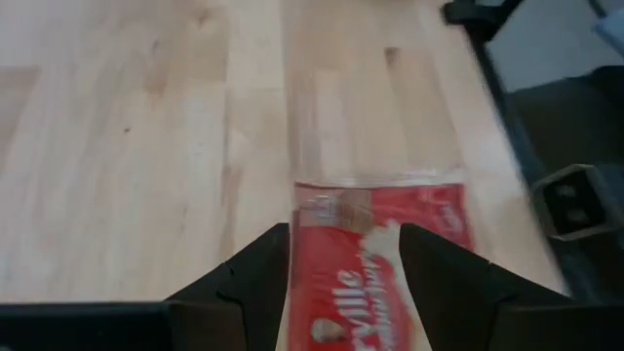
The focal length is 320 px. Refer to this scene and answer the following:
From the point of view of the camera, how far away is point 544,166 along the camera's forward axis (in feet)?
0.850

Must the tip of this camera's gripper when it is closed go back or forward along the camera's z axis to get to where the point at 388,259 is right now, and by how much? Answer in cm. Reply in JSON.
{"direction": "forward", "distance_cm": 5.6}

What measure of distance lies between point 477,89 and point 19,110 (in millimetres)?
372

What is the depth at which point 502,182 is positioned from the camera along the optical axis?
24.7 centimetres

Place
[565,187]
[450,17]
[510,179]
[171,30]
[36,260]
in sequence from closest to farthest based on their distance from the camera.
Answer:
[36,260] < [565,187] < [510,179] < [171,30] < [450,17]

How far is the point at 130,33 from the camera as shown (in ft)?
0.894

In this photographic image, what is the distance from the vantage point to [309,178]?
23.0 cm

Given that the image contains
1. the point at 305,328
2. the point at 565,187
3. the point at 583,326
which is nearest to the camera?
the point at 583,326

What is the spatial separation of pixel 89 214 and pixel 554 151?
35.9 centimetres

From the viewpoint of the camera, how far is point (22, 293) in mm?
176

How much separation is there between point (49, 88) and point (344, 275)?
0.260m

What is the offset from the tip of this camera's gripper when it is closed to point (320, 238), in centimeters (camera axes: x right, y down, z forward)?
(-0.7, 1.2, 5.6)

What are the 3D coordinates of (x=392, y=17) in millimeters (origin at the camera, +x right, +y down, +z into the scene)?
(80, -167, 324)

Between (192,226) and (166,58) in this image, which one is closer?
(192,226)

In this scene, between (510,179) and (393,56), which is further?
(393,56)

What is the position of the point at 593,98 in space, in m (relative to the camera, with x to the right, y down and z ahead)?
(0.270, -0.077, 0.303)

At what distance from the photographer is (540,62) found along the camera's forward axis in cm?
31.8

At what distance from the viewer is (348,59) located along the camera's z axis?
28.9 centimetres

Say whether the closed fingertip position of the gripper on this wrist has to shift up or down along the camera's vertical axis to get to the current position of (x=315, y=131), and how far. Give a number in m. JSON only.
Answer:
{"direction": "up", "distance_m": 0.057}

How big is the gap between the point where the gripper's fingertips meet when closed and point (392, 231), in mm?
74

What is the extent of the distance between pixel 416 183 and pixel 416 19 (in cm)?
19.4

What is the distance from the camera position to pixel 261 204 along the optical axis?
0.216m

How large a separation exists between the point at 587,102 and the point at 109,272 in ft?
1.376

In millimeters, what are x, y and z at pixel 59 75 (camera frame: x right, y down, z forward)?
(-199, -81, 245)

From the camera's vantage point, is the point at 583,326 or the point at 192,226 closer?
the point at 583,326

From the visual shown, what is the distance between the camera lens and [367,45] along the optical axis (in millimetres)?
301

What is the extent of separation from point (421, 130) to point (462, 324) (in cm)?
21.3
